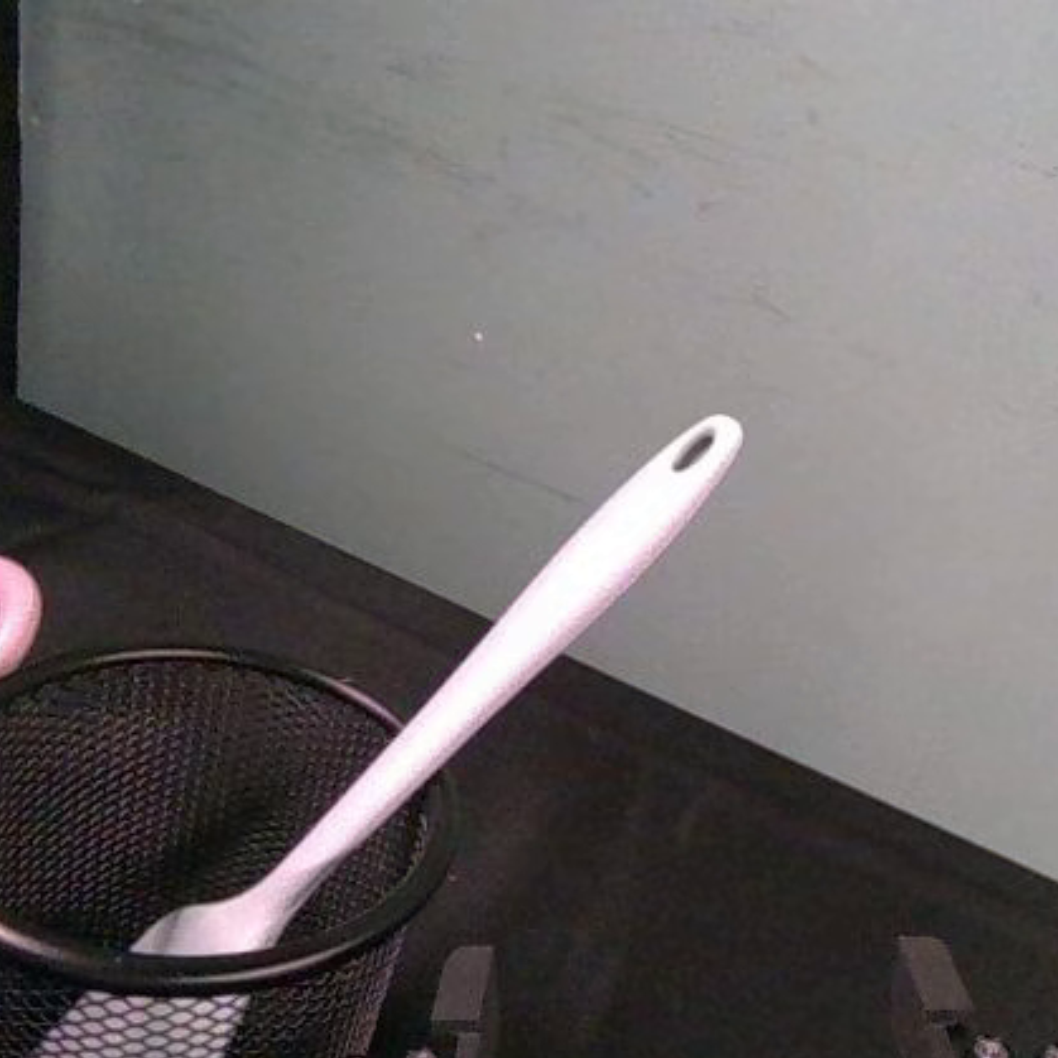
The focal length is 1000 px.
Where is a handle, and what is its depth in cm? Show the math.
Pixel: (655, 506)
Opposite edges: (265, 896), (736, 425)
Size in the image = √((736 - 265)² + (896 - 425)²) = 666 px
Real size ≈ 13.5 cm
Distance from the camera = focal length · real size / size in the image = 1000 · 13.5 / 666 = 20.3 cm
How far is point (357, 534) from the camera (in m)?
0.82
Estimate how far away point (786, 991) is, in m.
0.32
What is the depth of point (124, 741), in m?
0.20
